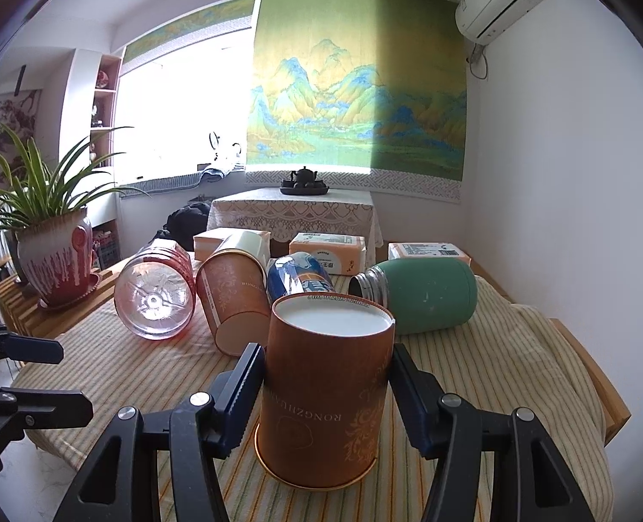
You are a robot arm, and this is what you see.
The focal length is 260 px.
Input: striped tablecloth visible? (Y/N)
Output: Y
Input: Find an orange paper cup and give the pixel. If something is missing from the image, reply 'null'.
Output: [324, 394]
Input: Where in the image can you see a green flask? If something is missing from the image, reply 'null'.
Output: [426, 296]
